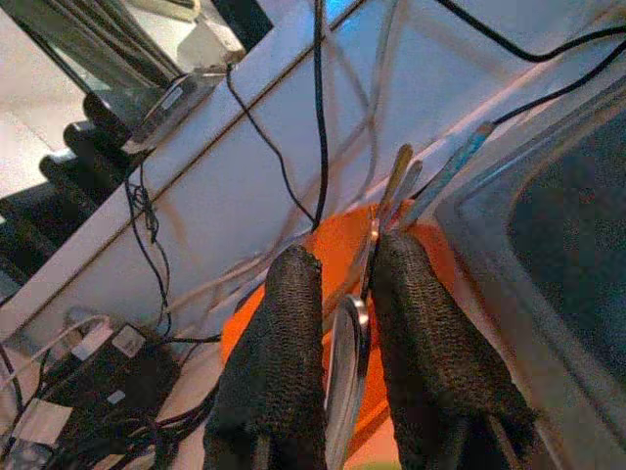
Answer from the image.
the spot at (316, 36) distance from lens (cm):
34.0
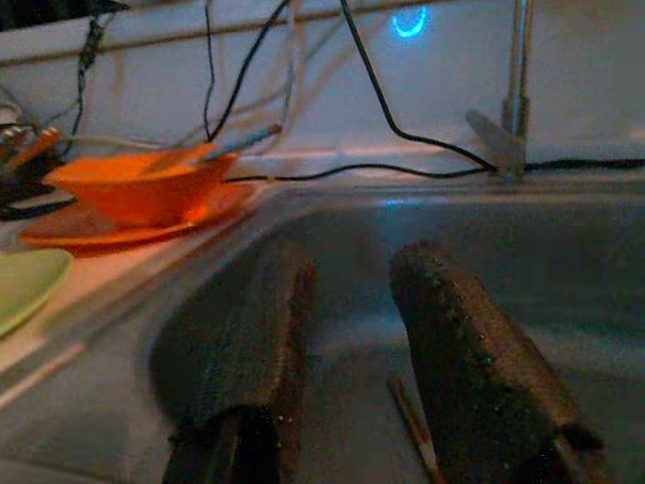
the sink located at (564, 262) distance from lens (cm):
39.5
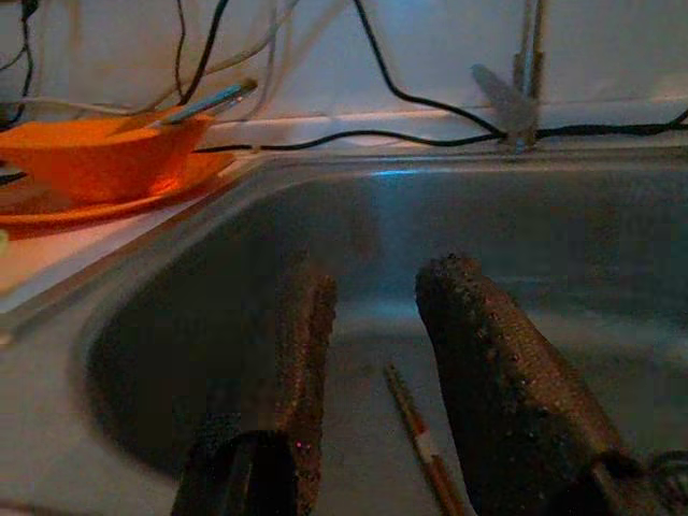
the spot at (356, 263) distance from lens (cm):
42.9
